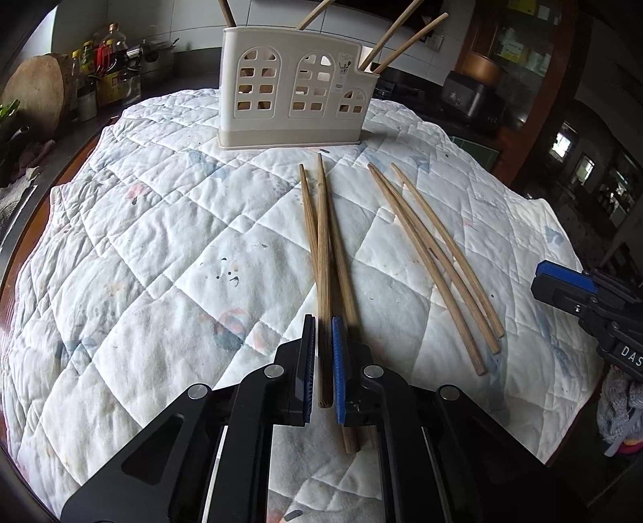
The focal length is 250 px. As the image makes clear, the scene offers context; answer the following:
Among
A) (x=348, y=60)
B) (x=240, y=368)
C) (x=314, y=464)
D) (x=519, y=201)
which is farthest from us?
(x=519, y=201)

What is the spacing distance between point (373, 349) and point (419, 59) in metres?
1.480

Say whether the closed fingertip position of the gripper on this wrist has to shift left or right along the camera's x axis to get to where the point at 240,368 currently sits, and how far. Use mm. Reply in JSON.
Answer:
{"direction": "left", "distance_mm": 43}

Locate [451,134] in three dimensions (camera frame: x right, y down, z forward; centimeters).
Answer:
(49.6, -49.1, 78.9)

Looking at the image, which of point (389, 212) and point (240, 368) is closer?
point (240, 368)

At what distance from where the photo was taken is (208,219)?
174 millimetres

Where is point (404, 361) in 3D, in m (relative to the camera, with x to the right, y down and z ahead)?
(0.047, 0.060, 0.132)

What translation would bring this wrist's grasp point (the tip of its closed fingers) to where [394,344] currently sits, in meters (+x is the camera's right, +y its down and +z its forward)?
(0.042, 0.015, 0.008)

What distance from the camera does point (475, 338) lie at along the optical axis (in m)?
0.149

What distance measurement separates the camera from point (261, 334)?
0.423ft

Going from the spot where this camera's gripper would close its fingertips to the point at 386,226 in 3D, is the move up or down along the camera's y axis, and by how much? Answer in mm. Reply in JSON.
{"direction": "up", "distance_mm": 64}

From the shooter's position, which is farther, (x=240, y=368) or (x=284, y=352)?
(x=240, y=368)

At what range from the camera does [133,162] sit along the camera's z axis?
0.212m

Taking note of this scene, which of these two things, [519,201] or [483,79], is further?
[483,79]

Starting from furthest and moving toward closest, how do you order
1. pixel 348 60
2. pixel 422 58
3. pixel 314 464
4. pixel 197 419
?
1. pixel 422 58
2. pixel 348 60
3. pixel 314 464
4. pixel 197 419

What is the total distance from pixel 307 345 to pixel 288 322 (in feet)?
0.146

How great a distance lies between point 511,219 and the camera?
0.294 meters

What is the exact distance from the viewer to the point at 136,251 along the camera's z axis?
0.468 feet

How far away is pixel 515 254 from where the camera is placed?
0.774ft

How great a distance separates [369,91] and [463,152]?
305mm

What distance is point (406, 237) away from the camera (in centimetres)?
20.4

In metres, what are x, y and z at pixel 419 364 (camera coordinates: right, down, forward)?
(0.057, 0.063, 0.132)

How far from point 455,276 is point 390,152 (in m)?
0.225

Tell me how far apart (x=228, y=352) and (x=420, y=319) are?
0.395ft

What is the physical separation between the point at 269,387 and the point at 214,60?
1.151m

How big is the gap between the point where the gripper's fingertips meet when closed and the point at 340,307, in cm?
2.1

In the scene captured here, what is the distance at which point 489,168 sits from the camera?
1.002m
